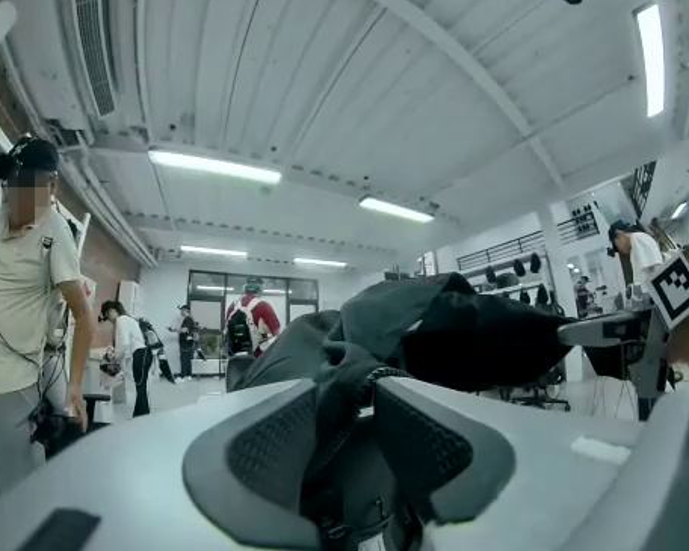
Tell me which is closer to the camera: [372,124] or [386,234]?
[372,124]

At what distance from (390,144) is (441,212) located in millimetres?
2008

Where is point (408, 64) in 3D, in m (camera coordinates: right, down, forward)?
(0.475, -1.584, 1.285)

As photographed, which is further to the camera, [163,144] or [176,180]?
[176,180]

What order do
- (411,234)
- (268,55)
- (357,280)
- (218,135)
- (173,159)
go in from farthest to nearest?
(357,280) > (411,234) > (218,135) > (173,159) > (268,55)

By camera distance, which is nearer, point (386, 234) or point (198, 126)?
point (198, 126)

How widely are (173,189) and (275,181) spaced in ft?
5.807

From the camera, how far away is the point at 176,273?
467.3 centimetres

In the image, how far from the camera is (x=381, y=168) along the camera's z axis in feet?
8.465

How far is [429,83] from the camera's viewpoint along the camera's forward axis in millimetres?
1444

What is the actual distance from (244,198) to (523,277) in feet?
13.784

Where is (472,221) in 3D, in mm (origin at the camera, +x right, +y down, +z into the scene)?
(2537, -1066, 4100)

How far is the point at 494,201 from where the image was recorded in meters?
3.328

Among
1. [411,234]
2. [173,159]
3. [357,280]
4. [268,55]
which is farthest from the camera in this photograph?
[357,280]

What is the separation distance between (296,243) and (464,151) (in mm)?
3434

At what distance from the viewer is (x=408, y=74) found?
1379 millimetres

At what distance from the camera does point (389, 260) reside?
559.1 cm

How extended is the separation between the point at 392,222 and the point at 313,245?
67.88 inches

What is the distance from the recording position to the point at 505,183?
2793 mm

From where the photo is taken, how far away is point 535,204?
298.6 cm

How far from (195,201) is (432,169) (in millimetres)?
3378

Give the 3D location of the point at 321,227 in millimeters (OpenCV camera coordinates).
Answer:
(-440, -902, 4190)

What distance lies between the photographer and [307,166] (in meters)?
2.500
